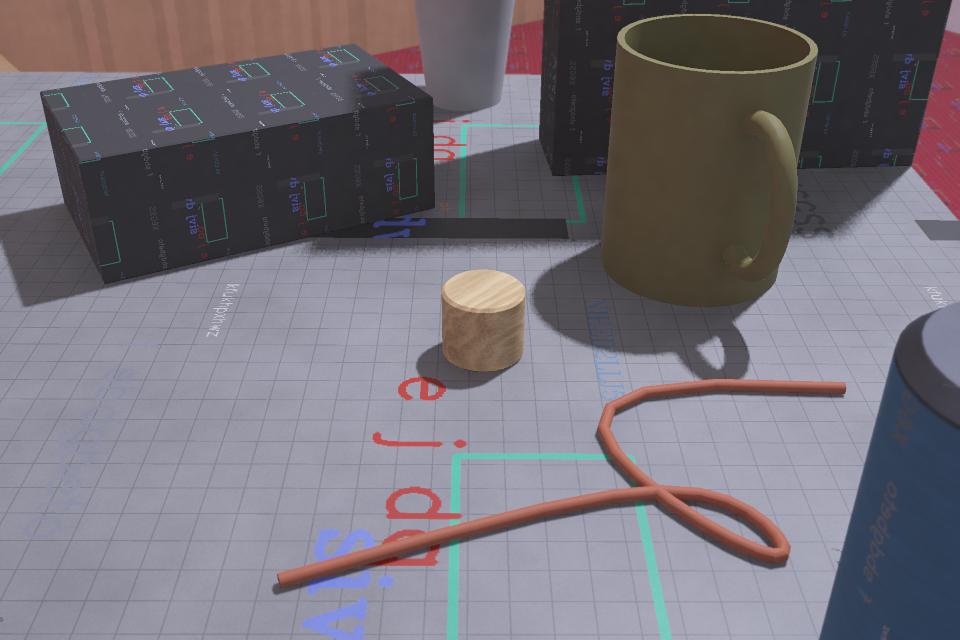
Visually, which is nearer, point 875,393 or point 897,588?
point 897,588

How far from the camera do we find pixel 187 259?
49.4 centimetres

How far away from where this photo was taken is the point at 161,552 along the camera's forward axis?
33.6cm

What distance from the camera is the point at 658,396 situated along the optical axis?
0.407 m

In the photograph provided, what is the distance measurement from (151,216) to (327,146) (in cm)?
8.9

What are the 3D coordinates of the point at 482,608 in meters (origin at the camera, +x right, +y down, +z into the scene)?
(0.001, 0.087, 0.317)

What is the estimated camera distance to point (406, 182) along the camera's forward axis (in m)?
0.534

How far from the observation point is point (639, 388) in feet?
1.333

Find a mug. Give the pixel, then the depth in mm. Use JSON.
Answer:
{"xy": [704, 156], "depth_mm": 430}

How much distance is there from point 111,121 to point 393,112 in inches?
5.19

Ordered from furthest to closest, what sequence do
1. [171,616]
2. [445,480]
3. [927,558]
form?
[445,480], [171,616], [927,558]

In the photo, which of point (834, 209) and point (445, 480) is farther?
point (834, 209)

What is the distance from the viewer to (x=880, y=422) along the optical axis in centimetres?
20.7

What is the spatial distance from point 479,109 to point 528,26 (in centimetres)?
344.0

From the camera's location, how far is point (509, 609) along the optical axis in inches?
12.45

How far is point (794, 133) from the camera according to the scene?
43.9 centimetres

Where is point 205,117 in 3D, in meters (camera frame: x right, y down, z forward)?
(-0.129, -0.095, 0.491)

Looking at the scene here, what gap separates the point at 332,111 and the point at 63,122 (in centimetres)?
12.4
